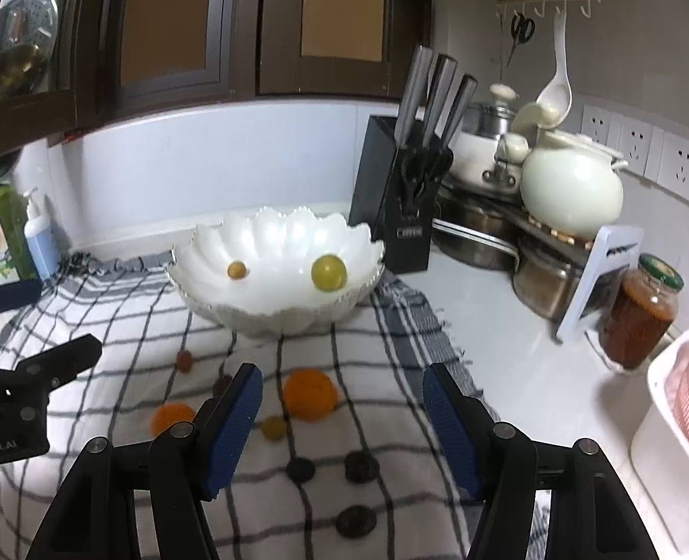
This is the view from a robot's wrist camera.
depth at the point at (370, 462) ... 203 millimetres
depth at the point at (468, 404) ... 85 millimetres
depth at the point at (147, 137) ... 404 millimetres
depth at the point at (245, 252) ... 475 millimetres
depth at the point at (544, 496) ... 172 millimetres
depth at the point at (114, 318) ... 343 millimetres
